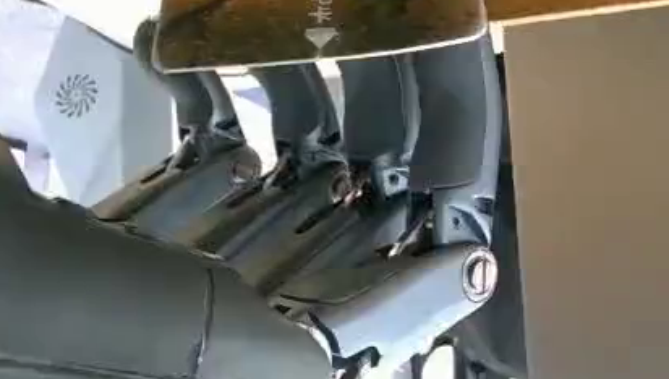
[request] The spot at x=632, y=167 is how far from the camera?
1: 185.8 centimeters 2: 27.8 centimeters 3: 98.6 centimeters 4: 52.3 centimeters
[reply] 2: 27.8 centimeters
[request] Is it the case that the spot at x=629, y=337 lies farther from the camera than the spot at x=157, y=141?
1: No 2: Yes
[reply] 1: No
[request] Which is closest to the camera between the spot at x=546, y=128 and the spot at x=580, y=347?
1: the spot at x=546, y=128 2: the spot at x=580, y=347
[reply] 2: the spot at x=580, y=347
